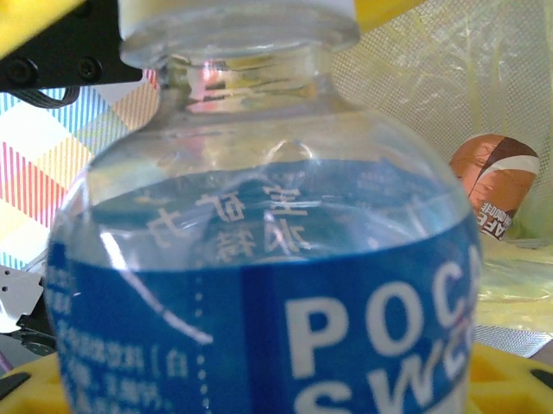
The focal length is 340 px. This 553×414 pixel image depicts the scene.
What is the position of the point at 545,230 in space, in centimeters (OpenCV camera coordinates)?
(26.9, 2.2, 33.0)

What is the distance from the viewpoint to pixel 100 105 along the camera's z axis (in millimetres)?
622

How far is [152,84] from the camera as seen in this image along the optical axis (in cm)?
64.1

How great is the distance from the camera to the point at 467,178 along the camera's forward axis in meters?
0.25

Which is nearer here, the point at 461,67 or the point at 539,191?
the point at 461,67

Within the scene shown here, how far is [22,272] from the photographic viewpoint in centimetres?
39.3

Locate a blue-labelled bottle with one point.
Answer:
[259,285]

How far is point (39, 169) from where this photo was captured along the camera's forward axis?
622 millimetres

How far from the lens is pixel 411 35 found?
286mm

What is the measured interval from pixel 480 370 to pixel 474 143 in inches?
9.76

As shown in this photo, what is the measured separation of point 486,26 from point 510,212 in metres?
0.14

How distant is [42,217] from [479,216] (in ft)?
2.45

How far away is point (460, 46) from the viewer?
0.919 feet

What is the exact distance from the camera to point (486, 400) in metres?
0.06

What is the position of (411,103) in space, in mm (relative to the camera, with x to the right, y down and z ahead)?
(138, -103, 334)

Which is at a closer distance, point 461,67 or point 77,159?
point 461,67

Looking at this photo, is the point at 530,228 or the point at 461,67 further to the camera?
the point at 530,228

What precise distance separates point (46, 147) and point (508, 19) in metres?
0.69
